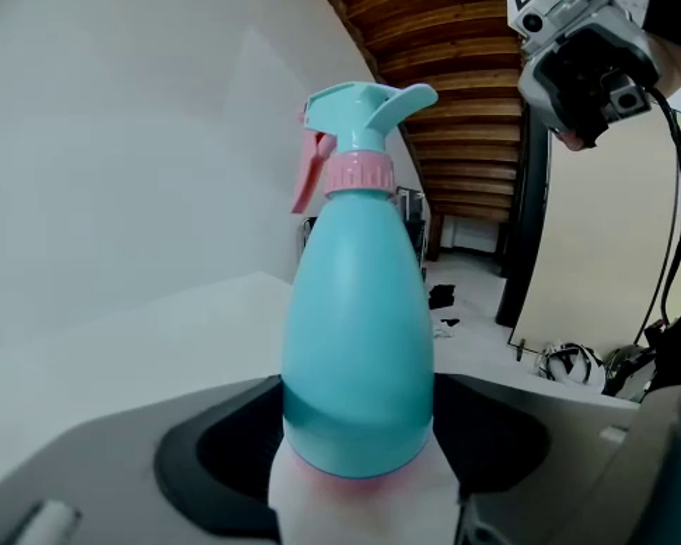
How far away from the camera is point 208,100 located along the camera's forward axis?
716 millimetres

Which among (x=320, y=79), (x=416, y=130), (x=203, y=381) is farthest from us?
(x=416, y=130)

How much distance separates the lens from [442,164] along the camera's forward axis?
7.448 ft

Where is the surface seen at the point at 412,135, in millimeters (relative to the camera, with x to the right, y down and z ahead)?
(775, -1531, 2013)

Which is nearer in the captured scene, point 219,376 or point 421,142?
point 219,376

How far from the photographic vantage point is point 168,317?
22.5 cm

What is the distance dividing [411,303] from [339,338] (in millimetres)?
26

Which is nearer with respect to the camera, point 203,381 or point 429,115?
point 203,381

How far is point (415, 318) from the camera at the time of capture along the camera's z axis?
0.07 meters

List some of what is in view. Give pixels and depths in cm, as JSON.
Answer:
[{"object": "bottle", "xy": [358, 329], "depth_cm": 6.2}]

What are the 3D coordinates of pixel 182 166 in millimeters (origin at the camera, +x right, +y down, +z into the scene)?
(-681, -452, 743)

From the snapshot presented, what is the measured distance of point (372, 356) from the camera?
0.199 feet

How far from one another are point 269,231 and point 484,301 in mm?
2084

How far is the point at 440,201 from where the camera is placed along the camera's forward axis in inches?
113.17

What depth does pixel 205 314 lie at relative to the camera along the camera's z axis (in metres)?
0.24

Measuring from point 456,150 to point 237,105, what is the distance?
217.4 cm

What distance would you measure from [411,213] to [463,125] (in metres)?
1.06

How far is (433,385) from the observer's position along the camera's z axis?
0.07 meters
